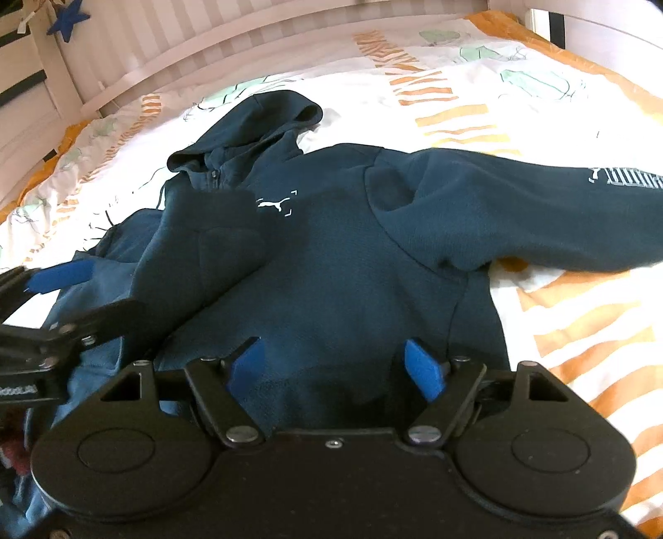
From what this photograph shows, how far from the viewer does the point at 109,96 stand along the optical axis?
0.891 metres

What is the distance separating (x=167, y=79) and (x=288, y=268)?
4.041ft

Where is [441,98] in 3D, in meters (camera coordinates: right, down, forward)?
(0.159, -0.258, 0.390)

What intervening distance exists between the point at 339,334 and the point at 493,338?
0.083 metres

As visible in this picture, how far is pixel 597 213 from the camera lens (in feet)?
0.539

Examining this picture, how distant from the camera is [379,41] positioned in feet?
2.396

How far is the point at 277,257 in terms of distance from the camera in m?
0.223

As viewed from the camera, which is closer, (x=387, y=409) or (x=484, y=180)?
(x=387, y=409)

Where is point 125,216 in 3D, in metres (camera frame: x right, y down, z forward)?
(-0.314, -0.082, 0.379)

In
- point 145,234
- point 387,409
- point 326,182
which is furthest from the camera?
point 145,234

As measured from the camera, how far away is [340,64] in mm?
632

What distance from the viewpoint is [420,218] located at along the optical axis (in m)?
0.177

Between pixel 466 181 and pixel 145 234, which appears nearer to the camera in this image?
pixel 466 181

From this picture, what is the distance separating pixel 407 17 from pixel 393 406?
117.7 cm

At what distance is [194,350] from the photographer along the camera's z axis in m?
0.184

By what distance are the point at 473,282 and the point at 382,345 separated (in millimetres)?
61

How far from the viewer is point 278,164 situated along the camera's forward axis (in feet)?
1.008
